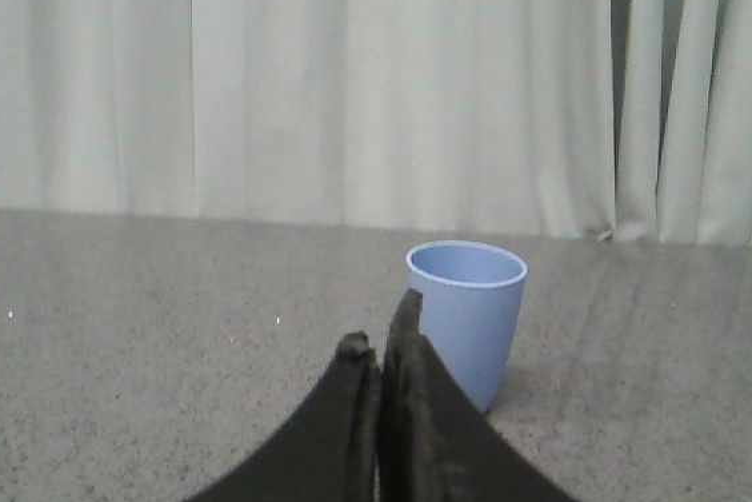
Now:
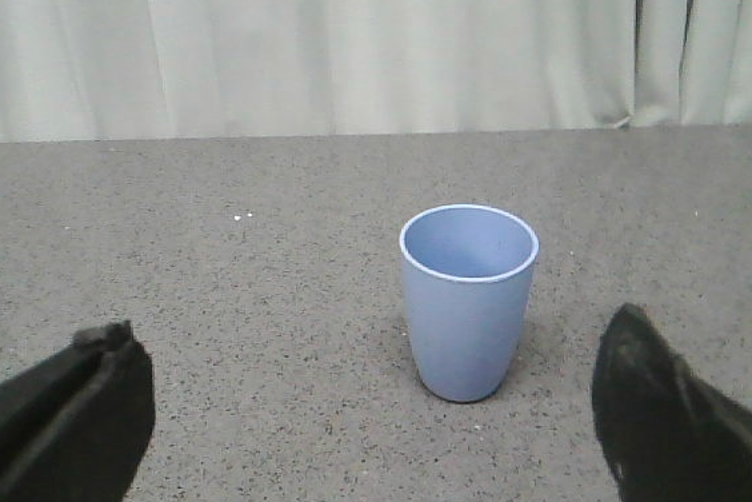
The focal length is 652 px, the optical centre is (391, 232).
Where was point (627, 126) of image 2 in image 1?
[610, 238]
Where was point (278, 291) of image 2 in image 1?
[285, 332]
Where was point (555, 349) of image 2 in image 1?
[541, 389]
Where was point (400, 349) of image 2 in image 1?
hidden
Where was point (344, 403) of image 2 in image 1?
hidden
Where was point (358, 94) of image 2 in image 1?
[368, 191]
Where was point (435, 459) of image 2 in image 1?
hidden
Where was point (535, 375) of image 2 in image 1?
[522, 407]
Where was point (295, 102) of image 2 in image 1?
[311, 193]
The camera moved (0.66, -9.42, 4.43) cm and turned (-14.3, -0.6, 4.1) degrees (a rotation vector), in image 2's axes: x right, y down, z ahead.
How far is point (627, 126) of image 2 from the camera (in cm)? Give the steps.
Same point in image 1: (610, 238)
Lens distortion: small
Corrected for the turn = (610, 238) rotated by (14.3, 0.6, -4.1) degrees = (619, 55)
Shift in y = 55 - 126 = -71 px
Pixels from centre = 55 - 232 = -177 px
Depth = (focal length · move down - pixels from centre · move ahead) / shift = (652 · (-9.42) - (-177) · 4.43) / (-71) = (-6141.84 - (-784.11)) / (-71) = -5357.73 / (-71) = 75.5 cm
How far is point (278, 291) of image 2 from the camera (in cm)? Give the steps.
Same point in image 1: (285, 332)
Lens distortion: small
Corrected for the turn = (285, 332) rotated by (14.3, 0.6, -4.1) degrees = (294, 175)
Shift in y = 175 - 291 = -116 px
Pixels from centre = 175 - 232 = -57 px
Depth = (focal length · move down - pixels from centre · move ahead) / shift = (652 · (-9.42) - (-57) · 4.43) / (-116) = (-6141.84 - (-252.51)) / (-116) = -5889.33 / (-116) = 50.8 cm
